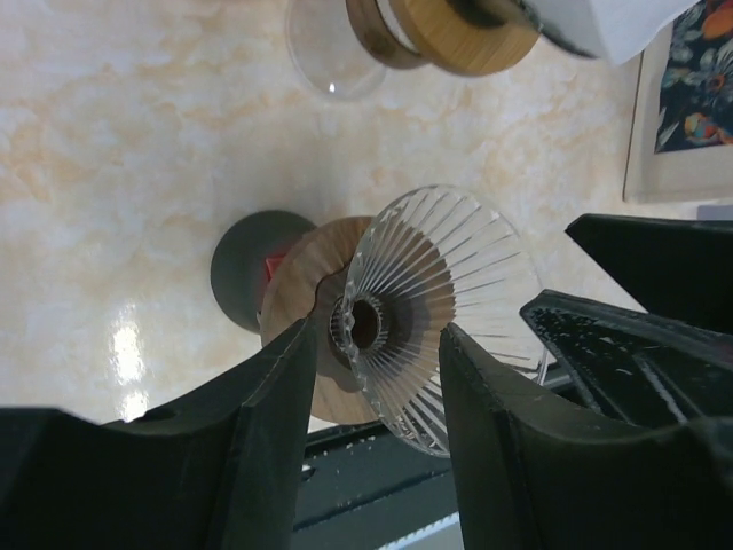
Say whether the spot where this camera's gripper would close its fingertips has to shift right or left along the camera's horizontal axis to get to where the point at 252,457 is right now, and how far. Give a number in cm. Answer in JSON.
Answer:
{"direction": "left", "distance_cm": 2.2}

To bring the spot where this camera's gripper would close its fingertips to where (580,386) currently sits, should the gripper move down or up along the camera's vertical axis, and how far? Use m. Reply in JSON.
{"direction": "down", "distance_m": 0.020}

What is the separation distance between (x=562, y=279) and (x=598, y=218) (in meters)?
0.326

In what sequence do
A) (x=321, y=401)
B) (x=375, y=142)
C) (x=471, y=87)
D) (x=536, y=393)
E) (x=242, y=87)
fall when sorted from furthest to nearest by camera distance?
1. (x=471, y=87)
2. (x=375, y=142)
3. (x=242, y=87)
4. (x=321, y=401)
5. (x=536, y=393)

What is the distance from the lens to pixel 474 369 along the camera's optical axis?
101mm

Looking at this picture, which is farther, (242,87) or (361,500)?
(361,500)

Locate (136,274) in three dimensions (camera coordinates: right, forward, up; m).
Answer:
(-0.152, 0.287, 0.001)

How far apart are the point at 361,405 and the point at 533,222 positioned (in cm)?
32.1

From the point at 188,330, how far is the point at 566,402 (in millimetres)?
280

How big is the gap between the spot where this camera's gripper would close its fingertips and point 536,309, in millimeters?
55

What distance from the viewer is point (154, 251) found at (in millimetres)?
290

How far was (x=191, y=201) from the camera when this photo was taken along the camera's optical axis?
0.971 ft

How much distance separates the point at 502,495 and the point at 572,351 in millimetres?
92

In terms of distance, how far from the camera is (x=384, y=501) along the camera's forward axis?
415mm

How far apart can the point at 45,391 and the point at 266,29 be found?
27.2 cm

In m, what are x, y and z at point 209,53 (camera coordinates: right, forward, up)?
(-0.105, 0.286, 0.143)

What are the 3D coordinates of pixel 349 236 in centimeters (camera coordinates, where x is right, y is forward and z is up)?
(-1.0, 19.7, 1.7)

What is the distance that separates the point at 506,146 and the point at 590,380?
1.053 ft

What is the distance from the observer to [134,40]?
0.869 feet

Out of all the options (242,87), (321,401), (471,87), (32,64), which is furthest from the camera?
(471,87)

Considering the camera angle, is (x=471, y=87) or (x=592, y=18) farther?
(x=471, y=87)

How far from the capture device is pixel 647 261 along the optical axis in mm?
193

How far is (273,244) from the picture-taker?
0.304m

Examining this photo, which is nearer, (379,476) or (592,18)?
(592,18)

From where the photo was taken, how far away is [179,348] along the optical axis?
30.8cm

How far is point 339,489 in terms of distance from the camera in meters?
0.391

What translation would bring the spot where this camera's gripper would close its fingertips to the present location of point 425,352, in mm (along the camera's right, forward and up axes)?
(25, 70, -18)
